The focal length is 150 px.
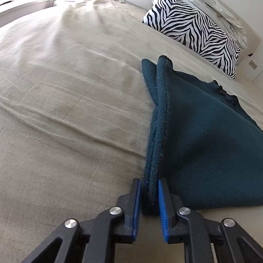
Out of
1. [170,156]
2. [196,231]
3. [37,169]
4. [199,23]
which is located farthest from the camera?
[199,23]

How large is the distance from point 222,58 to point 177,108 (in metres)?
0.724

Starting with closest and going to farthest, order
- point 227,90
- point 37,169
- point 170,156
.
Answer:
point 37,169, point 170,156, point 227,90

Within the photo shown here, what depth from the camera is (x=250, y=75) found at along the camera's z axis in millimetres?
1729

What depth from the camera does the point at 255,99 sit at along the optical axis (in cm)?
66.1

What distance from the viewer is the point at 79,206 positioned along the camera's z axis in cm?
9.2

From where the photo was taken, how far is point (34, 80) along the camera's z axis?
5.45 inches

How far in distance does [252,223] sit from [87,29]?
505 mm

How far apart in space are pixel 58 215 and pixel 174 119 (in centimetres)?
15.1

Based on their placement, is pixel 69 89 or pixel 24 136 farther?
pixel 69 89

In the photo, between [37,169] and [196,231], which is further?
[37,169]

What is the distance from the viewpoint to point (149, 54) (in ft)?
0.977

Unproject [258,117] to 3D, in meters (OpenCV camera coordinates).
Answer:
(0.517, -0.073, 0.445)

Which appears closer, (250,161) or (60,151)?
(60,151)

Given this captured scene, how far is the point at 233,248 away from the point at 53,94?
18.4 cm

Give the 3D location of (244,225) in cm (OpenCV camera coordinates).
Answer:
(15.7, 13.1, 13.2)

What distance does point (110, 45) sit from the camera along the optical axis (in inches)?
10.09

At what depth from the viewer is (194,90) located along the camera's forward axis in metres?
0.244

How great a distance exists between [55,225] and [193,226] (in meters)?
0.087

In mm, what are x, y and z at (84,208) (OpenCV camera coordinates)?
(-35, 54, 93)

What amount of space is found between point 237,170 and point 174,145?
0.119 meters

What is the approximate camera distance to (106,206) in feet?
0.329

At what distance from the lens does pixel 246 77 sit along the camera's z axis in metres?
1.066
